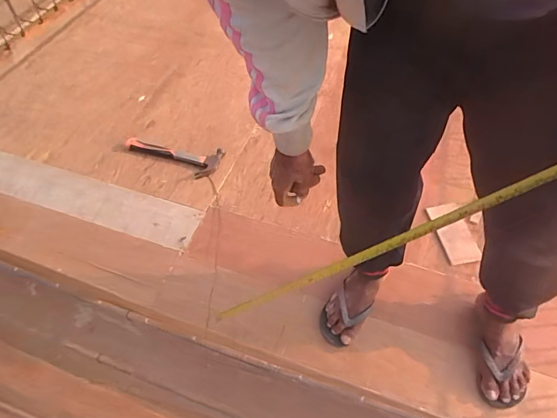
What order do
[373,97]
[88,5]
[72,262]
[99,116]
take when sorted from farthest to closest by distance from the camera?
[88,5], [99,116], [72,262], [373,97]

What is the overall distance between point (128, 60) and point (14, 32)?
0.542m

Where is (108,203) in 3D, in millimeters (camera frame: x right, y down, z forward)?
(-503, -18, 1188)

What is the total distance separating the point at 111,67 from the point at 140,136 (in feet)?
1.554

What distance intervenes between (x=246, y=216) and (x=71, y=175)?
0.583 m

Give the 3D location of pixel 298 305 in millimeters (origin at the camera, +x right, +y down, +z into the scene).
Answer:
(50, 242, 1001)

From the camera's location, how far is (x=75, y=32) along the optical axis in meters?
1.880

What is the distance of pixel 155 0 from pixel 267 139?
3.695 ft

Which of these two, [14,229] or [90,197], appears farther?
[90,197]

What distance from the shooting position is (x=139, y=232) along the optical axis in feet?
3.662

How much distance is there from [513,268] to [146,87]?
1391 mm

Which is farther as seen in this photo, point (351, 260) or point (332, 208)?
point (332, 208)

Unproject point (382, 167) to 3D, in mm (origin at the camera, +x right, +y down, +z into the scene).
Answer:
(190, -76, 731)

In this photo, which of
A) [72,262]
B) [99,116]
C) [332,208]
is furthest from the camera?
[99,116]

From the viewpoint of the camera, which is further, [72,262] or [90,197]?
[90,197]

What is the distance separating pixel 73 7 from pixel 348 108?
1.914m

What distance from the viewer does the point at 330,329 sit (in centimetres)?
93.4

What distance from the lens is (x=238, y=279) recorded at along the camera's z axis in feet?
3.372

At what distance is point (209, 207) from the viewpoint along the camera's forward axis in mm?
1170

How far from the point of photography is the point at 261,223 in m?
1.139

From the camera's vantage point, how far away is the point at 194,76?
1.547 meters

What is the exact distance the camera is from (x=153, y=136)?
4.551 feet

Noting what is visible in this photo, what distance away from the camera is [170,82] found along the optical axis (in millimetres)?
1537
